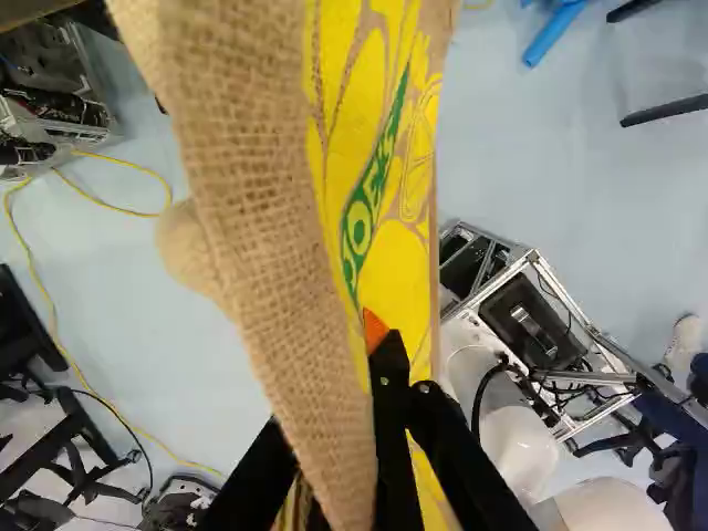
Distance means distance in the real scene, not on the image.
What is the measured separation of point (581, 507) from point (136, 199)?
1454mm

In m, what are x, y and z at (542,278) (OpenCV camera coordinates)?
(0.266, 0.003, 0.391)

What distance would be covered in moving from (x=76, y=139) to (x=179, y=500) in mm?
1878

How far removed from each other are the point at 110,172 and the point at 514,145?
149.7 centimetres

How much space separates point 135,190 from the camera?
0.996m

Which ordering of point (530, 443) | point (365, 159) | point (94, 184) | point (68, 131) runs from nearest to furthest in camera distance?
point (365, 159) < point (530, 443) < point (68, 131) < point (94, 184)

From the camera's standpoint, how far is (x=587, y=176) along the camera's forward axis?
95.4cm

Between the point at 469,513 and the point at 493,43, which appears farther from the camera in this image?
the point at 493,43

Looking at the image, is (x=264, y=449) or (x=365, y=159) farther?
(x=365, y=159)

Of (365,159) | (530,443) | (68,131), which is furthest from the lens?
(68,131)

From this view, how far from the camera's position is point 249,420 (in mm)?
1397

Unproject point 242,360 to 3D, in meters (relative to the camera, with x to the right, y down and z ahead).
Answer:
(-0.584, 0.403, 1.267)

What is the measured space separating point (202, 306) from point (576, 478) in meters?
2.125

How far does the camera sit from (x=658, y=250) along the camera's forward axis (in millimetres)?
1030

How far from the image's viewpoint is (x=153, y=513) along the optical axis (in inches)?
57.82

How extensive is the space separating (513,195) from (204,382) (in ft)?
5.362

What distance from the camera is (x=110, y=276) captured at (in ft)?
3.693

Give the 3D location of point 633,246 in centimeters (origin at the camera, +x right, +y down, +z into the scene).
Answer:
(107.3, -12.1, 102.9)

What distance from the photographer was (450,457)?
0.316 ft

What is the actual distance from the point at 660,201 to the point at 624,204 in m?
0.142

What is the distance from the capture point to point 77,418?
1.385m

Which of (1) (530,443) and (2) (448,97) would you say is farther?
(2) (448,97)

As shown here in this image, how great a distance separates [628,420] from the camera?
3.926 feet
